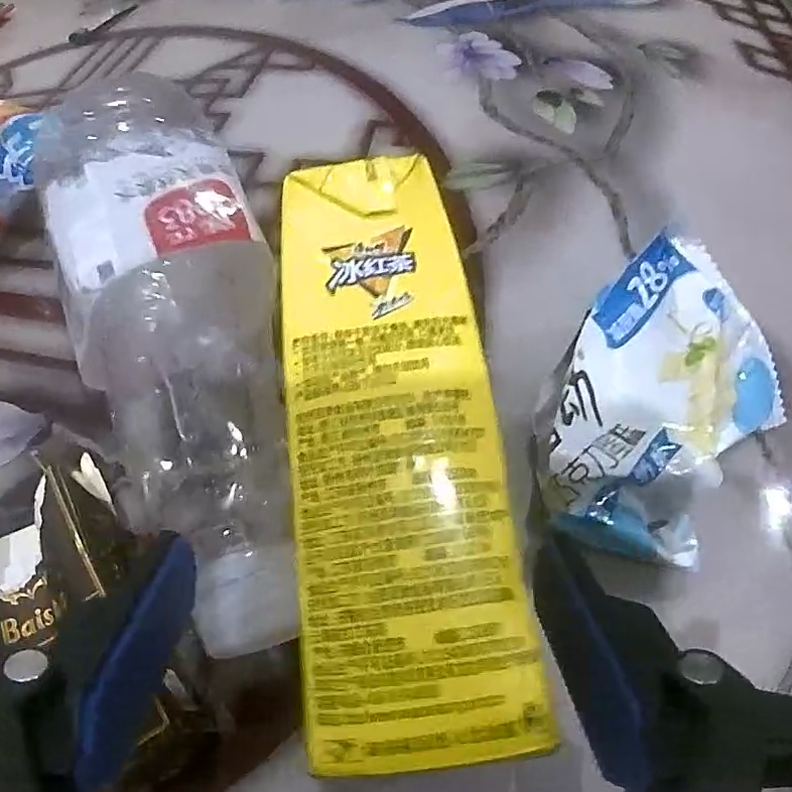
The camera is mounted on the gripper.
what is distance of the yellow drink carton to the camera
8.4 centimeters.
Tell me the distance from the viewpoint to the blue-white snack bag at (x=668, y=377).
13.7 centimeters.
Planning a pinch grasp on the yellow drink carton: how wide is it?
3.5 centimeters.
At what distance from the camera does the bottle appear?
14.0 centimeters.
